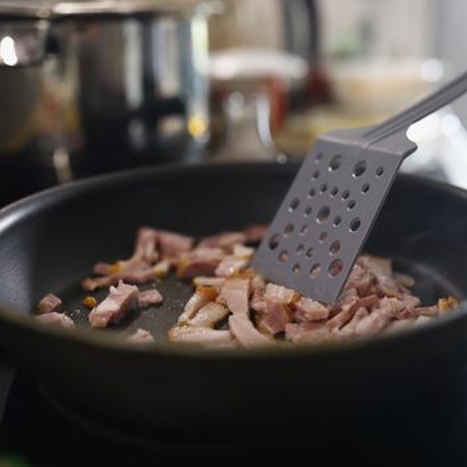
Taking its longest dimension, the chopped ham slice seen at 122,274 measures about 39 mm.
